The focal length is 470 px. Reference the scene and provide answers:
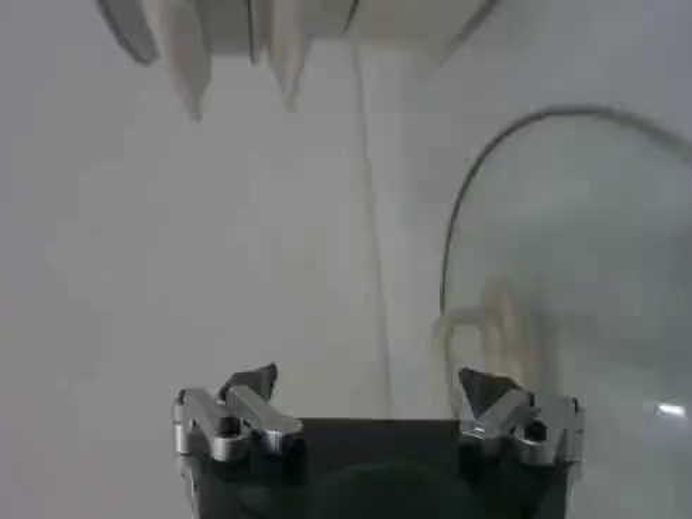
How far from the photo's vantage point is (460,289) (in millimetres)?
384

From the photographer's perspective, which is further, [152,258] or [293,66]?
[152,258]

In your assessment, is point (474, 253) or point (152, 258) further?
point (152, 258)

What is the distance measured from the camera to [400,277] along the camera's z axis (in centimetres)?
54.0

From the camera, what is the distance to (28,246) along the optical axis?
0.536 m

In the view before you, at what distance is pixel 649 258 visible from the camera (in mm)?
201

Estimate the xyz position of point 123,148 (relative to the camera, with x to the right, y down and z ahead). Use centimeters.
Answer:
(-26.6, -13.2, 55.4)

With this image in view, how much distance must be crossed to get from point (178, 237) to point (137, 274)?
6.5 centimetres

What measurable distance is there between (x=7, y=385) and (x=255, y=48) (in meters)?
0.505

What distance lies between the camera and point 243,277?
23.08 inches

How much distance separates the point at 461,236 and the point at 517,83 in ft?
0.419

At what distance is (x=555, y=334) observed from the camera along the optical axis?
273 mm

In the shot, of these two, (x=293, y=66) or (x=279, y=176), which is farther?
(x=279, y=176)

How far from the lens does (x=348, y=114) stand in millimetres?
607

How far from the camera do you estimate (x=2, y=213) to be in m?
0.529

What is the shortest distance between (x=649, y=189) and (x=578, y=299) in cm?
7.4

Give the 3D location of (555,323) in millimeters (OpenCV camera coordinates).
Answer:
(123, 38, 272)

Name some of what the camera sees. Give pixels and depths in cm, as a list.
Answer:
- cover [633, 284]: 21.2 cm
